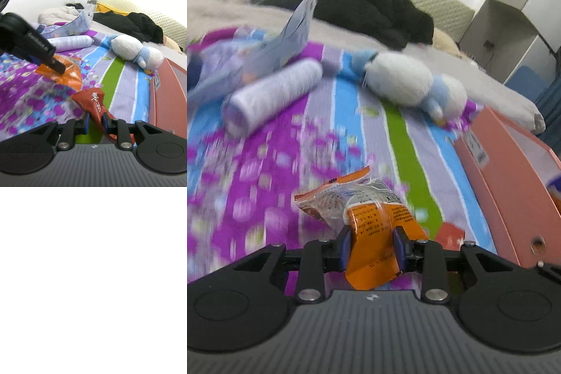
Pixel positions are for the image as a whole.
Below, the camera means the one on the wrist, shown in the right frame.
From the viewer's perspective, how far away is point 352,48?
439 mm

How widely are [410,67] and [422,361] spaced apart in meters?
0.421

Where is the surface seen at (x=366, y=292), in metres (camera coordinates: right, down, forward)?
(-0.003, 0.034, 0.063)

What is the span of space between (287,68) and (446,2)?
1.888 metres

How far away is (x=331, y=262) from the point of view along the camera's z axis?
0.307 ft

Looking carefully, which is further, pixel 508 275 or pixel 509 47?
pixel 509 47

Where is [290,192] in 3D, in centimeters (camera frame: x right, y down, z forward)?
(-8.5, 0.6, 20.8)

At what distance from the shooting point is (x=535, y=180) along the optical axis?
241 mm

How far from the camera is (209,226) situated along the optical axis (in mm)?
147

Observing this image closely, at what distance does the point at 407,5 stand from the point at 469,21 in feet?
4.617

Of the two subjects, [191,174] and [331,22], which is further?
[331,22]

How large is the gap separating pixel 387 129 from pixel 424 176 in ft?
0.345

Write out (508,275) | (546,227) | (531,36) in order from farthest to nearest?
(531,36), (546,227), (508,275)

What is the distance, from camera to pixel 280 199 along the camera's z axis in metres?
0.198

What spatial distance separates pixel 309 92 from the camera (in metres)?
0.344

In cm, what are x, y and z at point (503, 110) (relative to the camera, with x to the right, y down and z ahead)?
(50.5, -29.3, 69.3)

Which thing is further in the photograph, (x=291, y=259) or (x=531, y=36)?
(x=531, y=36)

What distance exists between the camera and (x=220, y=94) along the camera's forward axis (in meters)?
0.208

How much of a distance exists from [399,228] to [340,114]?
257mm

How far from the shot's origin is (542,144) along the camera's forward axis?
17.53 inches

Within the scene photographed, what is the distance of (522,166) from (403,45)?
1.854 ft

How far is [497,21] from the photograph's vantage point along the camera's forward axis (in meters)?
1.416

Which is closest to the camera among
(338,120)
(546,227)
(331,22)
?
(546,227)
